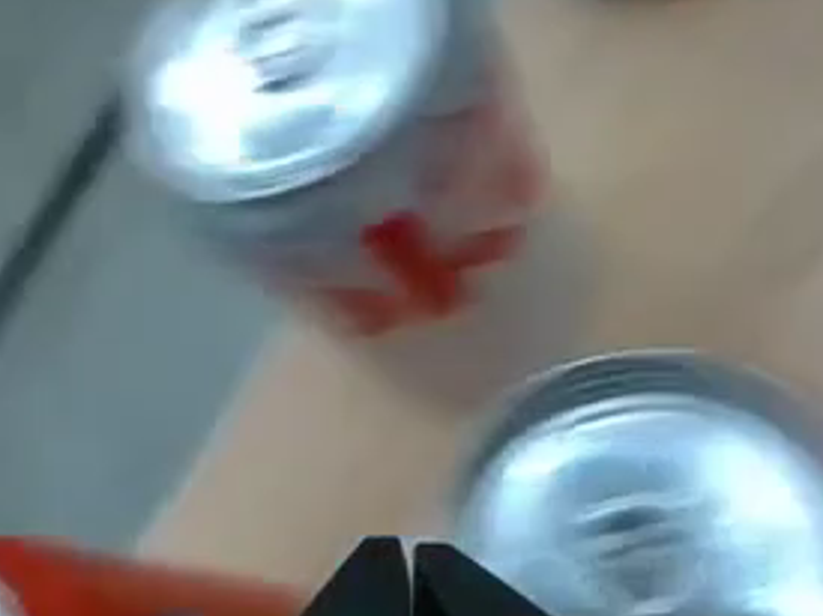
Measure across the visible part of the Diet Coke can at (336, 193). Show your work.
Physical span ≈ 5.4 cm
Opposite edges: (249, 271), (496, 54)
Span in pixels = √((496 - 249)² + (271 - 54)²) = 329 px
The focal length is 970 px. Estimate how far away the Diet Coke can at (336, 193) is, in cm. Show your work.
Depth = focal length · physical span / span in pixels = 970 · 5.4 / 329 = 15.9 cm
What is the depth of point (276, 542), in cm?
27.4
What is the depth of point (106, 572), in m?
0.183
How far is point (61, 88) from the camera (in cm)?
173.3
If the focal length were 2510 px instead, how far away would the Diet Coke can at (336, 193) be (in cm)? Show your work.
Depth = focal length · physical span / span in pixels = 2510 · 5.4 / 329 = 41.2 cm
